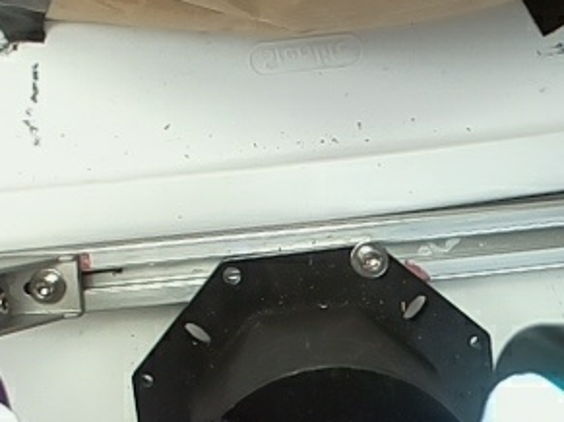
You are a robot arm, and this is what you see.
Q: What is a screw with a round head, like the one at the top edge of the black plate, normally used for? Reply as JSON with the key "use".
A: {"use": "fastening parts together"}
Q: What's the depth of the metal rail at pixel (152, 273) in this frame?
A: Around 0.28 m.
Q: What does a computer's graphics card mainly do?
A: Renders images for the display
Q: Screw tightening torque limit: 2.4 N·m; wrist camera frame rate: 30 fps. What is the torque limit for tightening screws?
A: 2.4 N·m
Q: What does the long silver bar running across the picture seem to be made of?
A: Metal, probably aluminium
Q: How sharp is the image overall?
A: It is a bit soft and grainy, though the main shapes are clear.
